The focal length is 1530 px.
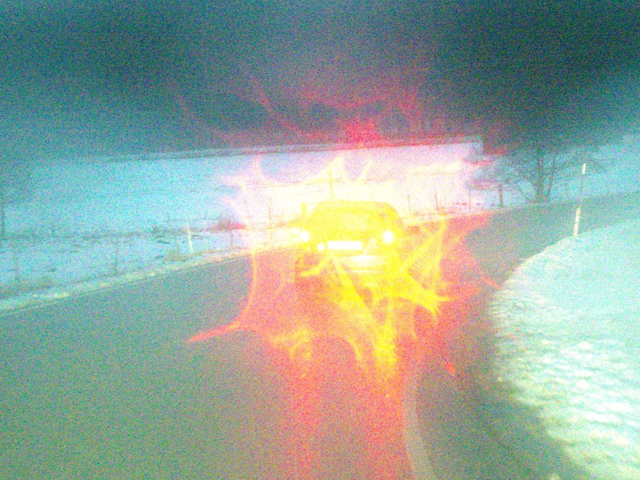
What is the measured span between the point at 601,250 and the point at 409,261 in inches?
652

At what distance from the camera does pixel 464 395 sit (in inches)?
500

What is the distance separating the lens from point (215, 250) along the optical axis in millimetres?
38164

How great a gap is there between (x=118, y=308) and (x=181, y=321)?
1903mm

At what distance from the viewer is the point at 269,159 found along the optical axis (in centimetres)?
2274

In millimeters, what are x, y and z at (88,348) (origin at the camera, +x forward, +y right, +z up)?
(15906, -2416, -1132)

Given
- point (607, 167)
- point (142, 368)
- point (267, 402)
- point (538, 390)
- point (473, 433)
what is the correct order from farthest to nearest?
point (607, 167) > point (142, 368) > point (538, 390) > point (267, 402) > point (473, 433)

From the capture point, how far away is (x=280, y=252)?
2284cm

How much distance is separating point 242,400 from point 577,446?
2810mm

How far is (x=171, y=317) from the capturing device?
19.8 meters

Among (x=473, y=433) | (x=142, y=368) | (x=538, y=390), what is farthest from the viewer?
(x=142, y=368)

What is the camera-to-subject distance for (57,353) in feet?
50.3

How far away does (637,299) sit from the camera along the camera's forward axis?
74.4 feet

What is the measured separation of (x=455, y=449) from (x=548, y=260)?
25.0 m

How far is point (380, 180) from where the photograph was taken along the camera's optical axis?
22.7 m

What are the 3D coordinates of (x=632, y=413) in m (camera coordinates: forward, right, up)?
(11.67, 2.37, -1.31)

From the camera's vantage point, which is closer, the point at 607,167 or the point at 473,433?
the point at 473,433

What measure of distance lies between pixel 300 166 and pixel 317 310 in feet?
7.03

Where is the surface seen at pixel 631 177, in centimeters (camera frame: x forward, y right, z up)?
(4521, 918, 182)

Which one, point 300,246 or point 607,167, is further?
point 607,167

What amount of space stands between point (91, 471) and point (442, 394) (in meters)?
4.46

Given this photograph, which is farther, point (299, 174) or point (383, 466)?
point (299, 174)

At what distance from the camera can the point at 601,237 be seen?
46.0m
